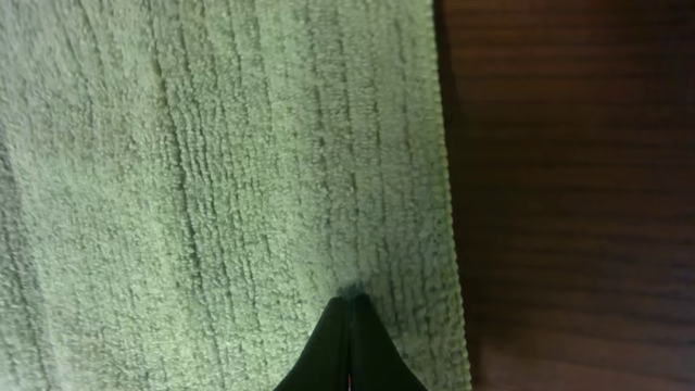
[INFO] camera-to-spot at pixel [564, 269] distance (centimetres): 9.0
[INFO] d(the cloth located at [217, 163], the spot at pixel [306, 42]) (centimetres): 4.1
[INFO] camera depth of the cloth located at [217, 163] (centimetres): 9.9
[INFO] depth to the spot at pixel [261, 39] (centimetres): 9.3
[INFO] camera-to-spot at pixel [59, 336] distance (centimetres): 12.0
